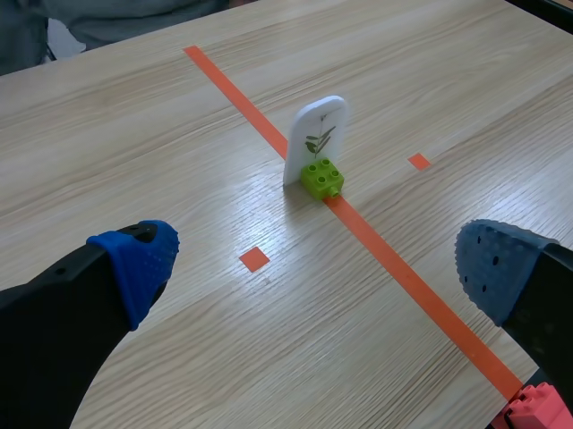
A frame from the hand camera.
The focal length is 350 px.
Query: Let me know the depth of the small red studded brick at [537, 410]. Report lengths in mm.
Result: 223 mm
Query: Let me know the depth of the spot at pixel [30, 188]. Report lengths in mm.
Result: 342 mm
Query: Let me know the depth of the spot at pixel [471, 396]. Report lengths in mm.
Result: 262 mm
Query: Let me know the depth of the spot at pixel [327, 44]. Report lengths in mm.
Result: 483 mm
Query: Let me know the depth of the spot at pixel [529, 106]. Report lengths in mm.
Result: 436 mm
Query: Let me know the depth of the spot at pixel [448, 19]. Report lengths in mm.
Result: 531 mm
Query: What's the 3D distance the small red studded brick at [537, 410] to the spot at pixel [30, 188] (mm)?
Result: 456 mm
